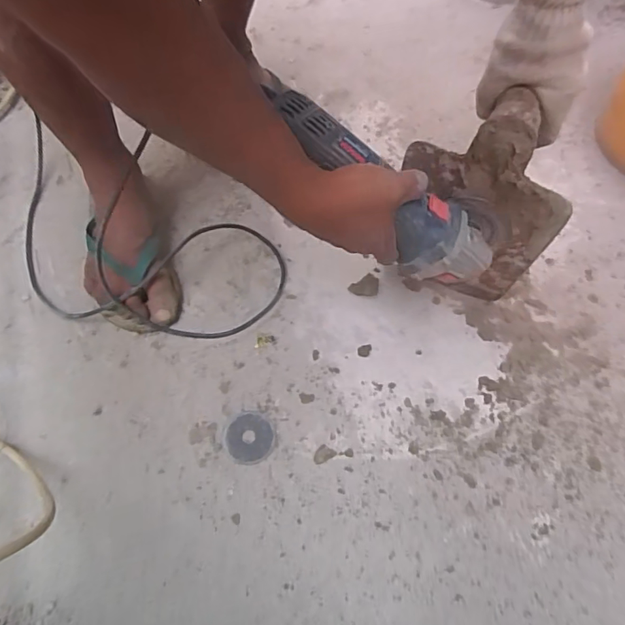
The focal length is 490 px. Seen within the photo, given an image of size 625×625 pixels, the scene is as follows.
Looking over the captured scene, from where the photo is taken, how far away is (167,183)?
2.432 ft

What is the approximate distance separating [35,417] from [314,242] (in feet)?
1.36

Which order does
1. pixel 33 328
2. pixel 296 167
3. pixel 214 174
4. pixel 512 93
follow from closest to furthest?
1. pixel 296 167
2. pixel 512 93
3. pixel 33 328
4. pixel 214 174

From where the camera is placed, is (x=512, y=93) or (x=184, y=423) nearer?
(x=512, y=93)

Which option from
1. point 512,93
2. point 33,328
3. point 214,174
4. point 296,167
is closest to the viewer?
point 296,167

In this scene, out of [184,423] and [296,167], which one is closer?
[296,167]

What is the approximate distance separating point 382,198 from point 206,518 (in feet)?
1.26

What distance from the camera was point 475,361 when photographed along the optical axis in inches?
24.17

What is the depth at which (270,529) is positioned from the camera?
0.52 metres

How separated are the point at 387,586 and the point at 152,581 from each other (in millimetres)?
245

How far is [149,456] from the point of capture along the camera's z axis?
0.56 meters

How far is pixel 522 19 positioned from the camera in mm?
437

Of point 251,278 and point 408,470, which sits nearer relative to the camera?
point 408,470

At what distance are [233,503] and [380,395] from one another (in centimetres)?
21.2

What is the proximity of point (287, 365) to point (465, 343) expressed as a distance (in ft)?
0.76

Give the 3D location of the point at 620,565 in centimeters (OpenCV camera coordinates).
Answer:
(32.5, 26.7, 50.3)

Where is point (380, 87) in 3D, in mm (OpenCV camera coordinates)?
(119, -394, 867)

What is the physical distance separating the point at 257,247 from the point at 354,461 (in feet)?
1.04

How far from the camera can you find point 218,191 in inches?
28.93

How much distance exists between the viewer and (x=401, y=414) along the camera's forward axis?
1.921 feet

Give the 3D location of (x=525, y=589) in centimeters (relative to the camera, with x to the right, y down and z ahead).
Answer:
(22.1, 28.8, 49.6)

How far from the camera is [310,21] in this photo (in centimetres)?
96.4

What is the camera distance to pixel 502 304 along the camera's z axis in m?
0.65
